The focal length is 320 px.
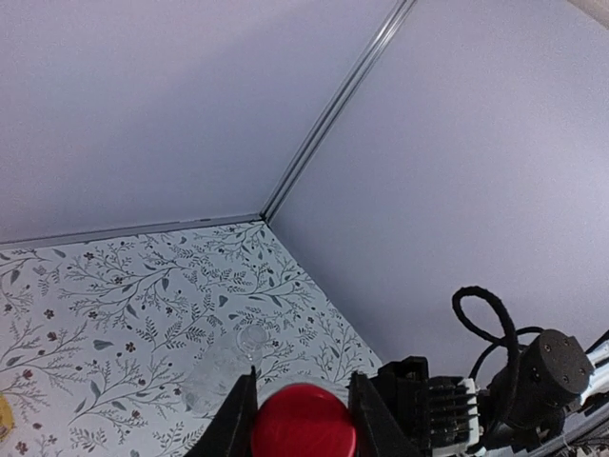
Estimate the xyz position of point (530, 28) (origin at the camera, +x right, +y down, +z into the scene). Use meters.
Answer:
(0.498, -0.426, 0.493)

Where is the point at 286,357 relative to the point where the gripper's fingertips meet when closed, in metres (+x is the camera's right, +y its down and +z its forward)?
(-0.028, 0.204, 0.496)

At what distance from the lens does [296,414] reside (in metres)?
0.08

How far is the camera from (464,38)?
0.59 metres

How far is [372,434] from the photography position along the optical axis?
0.06 m

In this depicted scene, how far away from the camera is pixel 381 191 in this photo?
760 mm

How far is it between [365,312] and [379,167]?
37.1 centimetres

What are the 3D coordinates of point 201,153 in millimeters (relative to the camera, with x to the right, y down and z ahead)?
(-205, -145, 635)

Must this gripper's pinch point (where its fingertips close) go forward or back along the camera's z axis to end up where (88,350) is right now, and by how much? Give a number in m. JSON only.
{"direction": "forward", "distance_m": 0.292}

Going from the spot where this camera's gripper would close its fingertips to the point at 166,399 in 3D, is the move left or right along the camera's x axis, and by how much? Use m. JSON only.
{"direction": "left", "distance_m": 0.198}

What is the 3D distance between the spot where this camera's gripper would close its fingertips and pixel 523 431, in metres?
0.22

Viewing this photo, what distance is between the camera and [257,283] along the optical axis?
2.322 feet

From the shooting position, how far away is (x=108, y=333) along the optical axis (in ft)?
1.40

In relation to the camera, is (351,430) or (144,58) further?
(144,58)

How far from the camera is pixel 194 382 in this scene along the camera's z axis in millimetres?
450

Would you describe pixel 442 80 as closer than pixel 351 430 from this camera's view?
No

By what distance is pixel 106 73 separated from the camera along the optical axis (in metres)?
0.38

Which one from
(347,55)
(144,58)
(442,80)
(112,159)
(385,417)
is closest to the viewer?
(385,417)

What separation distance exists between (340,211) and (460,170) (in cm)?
32.1

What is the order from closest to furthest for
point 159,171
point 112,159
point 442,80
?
point 112,159
point 159,171
point 442,80

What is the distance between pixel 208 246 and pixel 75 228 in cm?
29.8

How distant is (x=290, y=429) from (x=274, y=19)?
1.969 ft

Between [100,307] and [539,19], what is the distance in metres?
1.03

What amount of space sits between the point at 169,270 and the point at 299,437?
1.911ft

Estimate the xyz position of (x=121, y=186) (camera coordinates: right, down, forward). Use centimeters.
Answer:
(-33.9, -7.2, 54.6)

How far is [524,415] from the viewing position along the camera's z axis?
157mm

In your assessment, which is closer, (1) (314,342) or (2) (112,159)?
(2) (112,159)
